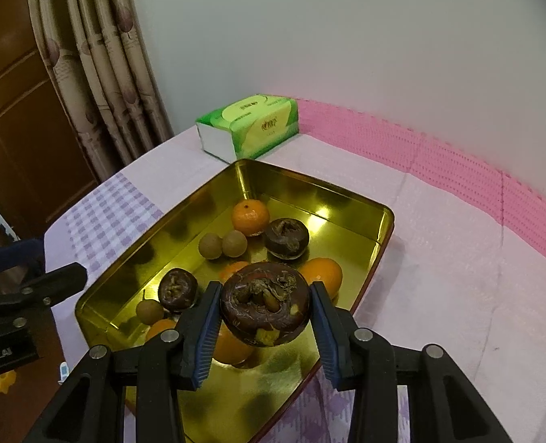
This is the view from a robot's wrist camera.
camera-to-point column 427, row 44 distance (metres): 0.29
depth order point column 287, row 143 vs point column 277, row 204 - farther: point column 287, row 143
point column 267, row 28 to point column 427, row 44 dist (metres): 0.37
camera-to-point column 446, row 208 distance (metres): 0.28
farther of point column 90, row 91 and point column 213, row 331: point column 90, row 91
point column 267, row 28 z-depth (metres): 0.46
distance between point column 446, row 208 and point column 90, row 91 (metres): 1.29
